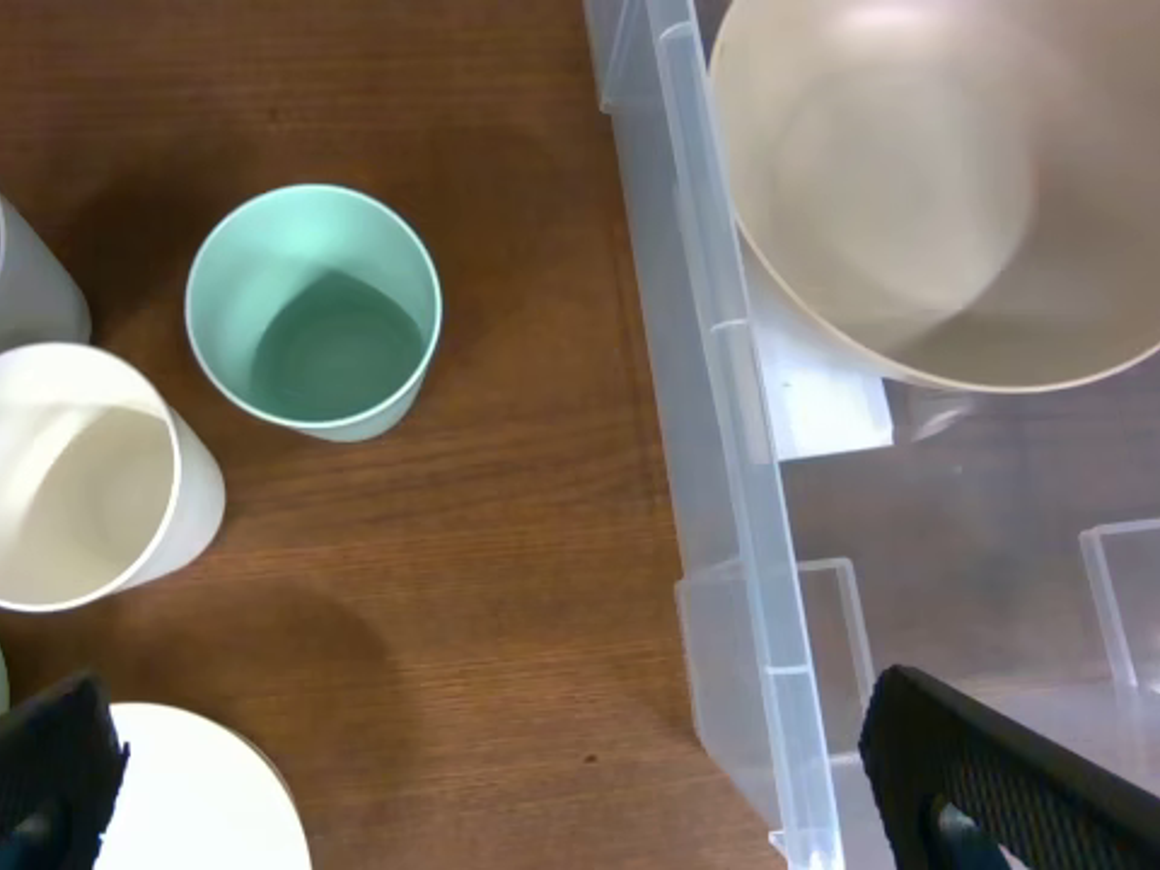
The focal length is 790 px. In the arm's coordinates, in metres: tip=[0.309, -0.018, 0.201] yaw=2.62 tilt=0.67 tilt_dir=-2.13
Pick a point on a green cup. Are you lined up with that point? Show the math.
Green cup: at (312, 286)
Spot straight below the gripper: (476, 641)
Error right in the picture ≈ -0.064 m
Error up in the picture ≈ 0.132 m
Picture right, in the arm's axes = (cos(yaw), sin(yaw)) = (cos(2.62), sin(2.62)) = (-0.867, 0.498)
Picture up, in the arm's axes = (-sin(yaw), cos(yaw)) = (-0.498, -0.867)
Move = error right * picture right + error up * picture up = -0.064 * (-0.867, 0.498) + 0.132 * (-0.498, -0.867) = (-0.010, -0.146) m
Goal = tip + move = (0.309, -0.018) + (-0.010, -0.146) = (0.299, -0.164) m
Distance to move = sqrt((-0.010)^2 + (-0.146)^2) = 0.146 m
Lined up (within 0.02 m)? 0.146 >= 0.02, so no
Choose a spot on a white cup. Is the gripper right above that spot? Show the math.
White cup: at (66, 470)
Spot straight below the gripper: (476, 641)
Error right in the picture ≈ -0.153 m
Error up in the picture ≈ 0.061 m
Picture right, in the arm's axes = (cos(yaw), sin(yaw)) = (cos(2.62), sin(2.62)) = (-0.867, 0.498)
Picture up, in the arm's axes = (-sin(yaw), cos(yaw)) = (-0.498, -0.867)
Move = error right * picture right + error up * picture up = -0.153 * (-0.867, 0.498) + 0.061 * (-0.498, -0.867) = (0.102, -0.129) m
Goal = tip + move = (0.309, -0.018) + (0.102, -0.129) = (0.411, -0.147) m
Distance to move = sqrt(0.102^2 + (-0.129)^2) = 0.164 m
Lined up (within 0.02 m)? 0.164 >= 0.02, so no
